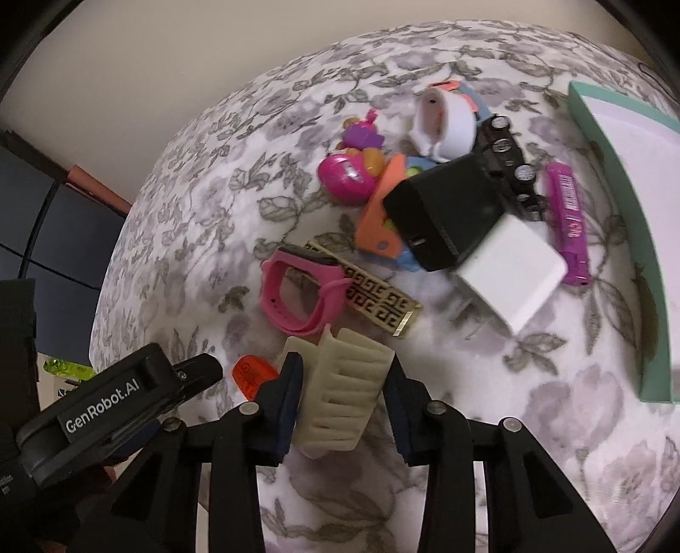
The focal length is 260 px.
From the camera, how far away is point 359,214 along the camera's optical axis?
0.550 ft

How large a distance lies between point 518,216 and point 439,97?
0.292 ft

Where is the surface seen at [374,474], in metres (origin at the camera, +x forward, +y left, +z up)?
(0.112, -0.019, -0.095)

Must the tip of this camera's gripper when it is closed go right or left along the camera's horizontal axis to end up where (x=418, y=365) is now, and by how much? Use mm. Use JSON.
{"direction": "right", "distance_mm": 39}

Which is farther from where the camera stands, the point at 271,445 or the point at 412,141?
the point at 412,141

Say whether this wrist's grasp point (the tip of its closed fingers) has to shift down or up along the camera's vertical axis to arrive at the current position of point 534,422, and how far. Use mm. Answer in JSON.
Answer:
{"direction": "down", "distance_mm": 26}

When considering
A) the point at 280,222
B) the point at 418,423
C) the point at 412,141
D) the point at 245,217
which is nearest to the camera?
the point at 418,423

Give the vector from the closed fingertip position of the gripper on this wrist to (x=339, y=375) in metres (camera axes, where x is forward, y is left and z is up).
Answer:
(-0.029, 0.001, 0.004)

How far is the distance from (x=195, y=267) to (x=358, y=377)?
21.5cm

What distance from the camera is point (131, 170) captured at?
0.80 meters

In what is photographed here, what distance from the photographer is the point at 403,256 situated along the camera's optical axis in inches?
5.00

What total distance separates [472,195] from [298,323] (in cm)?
12.0

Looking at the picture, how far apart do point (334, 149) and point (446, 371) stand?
192mm

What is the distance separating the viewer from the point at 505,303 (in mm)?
91

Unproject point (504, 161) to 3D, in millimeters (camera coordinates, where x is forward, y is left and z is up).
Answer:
(105, -88, 70)

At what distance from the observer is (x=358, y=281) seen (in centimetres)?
13.5

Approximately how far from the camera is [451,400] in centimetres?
11.0

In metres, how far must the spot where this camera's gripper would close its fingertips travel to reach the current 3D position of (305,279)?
0.06

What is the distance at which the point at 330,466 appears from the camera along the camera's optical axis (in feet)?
0.40

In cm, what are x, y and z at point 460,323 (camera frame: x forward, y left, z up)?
(12.1, -6.1, -1.6)

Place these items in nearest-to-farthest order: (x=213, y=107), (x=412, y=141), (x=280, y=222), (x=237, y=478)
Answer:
(x=237, y=478) → (x=412, y=141) → (x=280, y=222) → (x=213, y=107)

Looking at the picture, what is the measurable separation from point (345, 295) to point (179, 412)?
196mm

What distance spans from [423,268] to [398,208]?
33mm

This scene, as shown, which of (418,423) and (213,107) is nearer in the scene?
(418,423)

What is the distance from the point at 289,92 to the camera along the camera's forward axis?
29.2cm

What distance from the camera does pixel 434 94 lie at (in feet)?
0.41

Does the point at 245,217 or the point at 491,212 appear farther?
the point at 245,217
